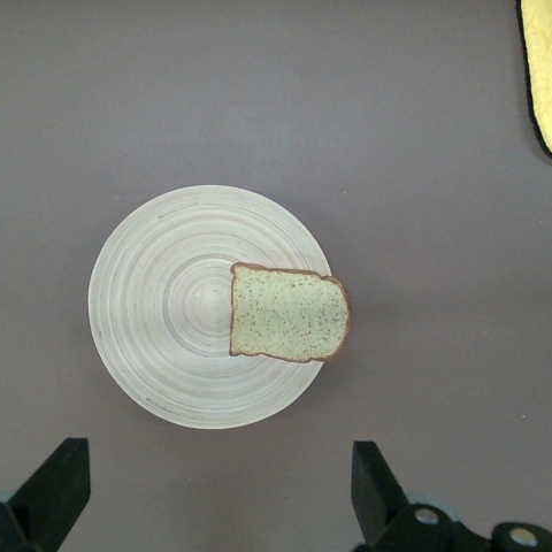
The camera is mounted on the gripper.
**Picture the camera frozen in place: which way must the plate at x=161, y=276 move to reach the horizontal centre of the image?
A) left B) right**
B

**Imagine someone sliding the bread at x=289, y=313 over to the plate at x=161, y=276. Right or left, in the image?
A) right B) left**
B

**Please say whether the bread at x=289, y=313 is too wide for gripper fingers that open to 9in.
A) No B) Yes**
A

